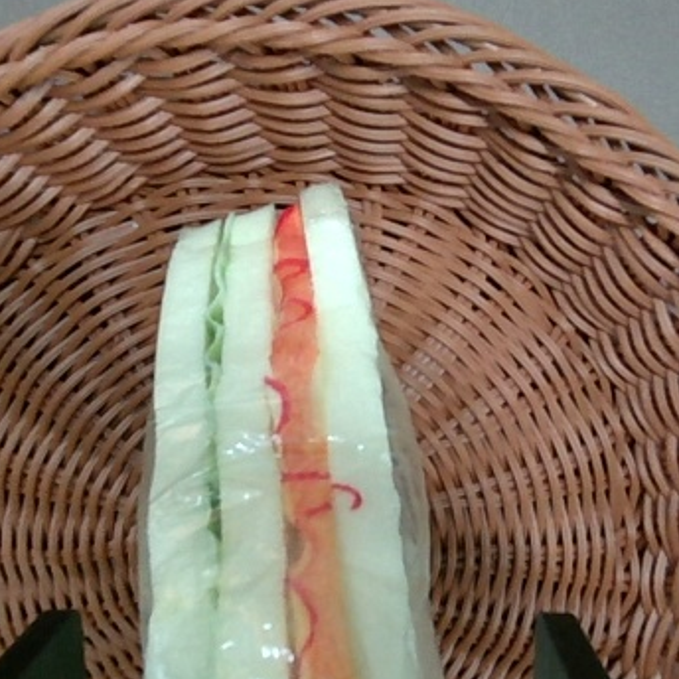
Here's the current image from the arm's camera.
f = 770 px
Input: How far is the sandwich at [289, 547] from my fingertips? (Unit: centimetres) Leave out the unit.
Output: 3.7
